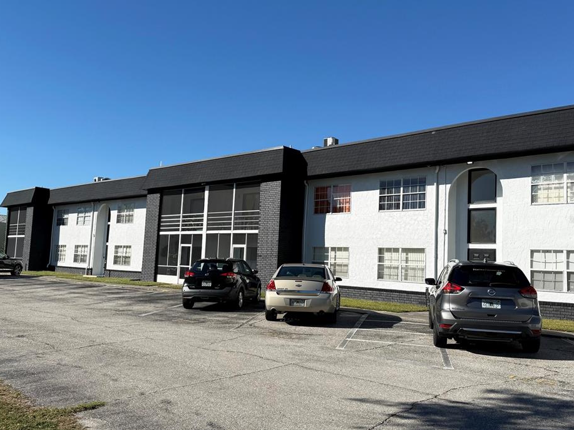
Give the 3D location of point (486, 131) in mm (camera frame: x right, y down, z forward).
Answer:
(7265, -3047, 17004)

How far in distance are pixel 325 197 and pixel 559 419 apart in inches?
689

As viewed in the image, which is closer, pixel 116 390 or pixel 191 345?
pixel 116 390

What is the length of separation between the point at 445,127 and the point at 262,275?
34.2 ft

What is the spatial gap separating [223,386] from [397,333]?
20.1 ft

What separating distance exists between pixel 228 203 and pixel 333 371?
2073cm

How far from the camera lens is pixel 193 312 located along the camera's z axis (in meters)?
14.4

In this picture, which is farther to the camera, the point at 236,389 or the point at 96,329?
the point at 96,329

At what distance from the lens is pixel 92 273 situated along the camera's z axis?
3458 centimetres

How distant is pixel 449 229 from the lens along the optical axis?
18.2 metres

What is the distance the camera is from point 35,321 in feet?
38.5

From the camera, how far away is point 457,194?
726 inches

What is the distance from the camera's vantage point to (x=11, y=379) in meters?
6.30

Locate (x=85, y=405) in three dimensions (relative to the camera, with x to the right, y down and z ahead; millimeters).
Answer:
(-2252, 2131, 5174)

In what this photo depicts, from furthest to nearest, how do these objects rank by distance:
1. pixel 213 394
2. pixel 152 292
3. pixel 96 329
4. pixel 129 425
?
pixel 152 292 > pixel 96 329 > pixel 213 394 > pixel 129 425

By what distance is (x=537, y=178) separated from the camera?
16.3 metres

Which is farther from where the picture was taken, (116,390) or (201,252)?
(201,252)

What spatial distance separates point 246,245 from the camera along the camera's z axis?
79.3ft

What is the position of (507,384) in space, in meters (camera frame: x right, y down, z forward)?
(3.14, 2.43, 6.61)

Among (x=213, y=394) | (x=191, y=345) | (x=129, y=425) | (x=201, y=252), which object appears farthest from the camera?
(x=201, y=252)

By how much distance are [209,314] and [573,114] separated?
43.6ft

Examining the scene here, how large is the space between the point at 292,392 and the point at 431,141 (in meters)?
14.6

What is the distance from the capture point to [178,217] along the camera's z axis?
27824mm
